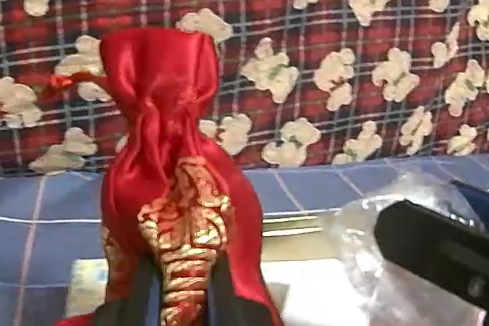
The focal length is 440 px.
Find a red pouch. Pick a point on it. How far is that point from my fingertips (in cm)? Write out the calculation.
Where the fingertips would meet: at (182, 269), depth ~ 13.1 cm
Red pouch: at (178, 199), depth ~ 11.6 cm
Ahead = object depth - fingertip depth = 11.6 - 13.1 = -1.5 cm
Right of the fingertips ~ -0.1 cm
Down from the fingertips ~ -2.3 cm
Straight-line distance = sqrt(ahead**2 + right**2 + down**2) = sqrt((-1.5)**2 + (-0.1)**2 + (-2.3)**2) = 2.7 cm
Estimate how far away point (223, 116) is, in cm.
51.3
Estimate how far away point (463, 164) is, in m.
0.579
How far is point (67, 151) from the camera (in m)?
0.479
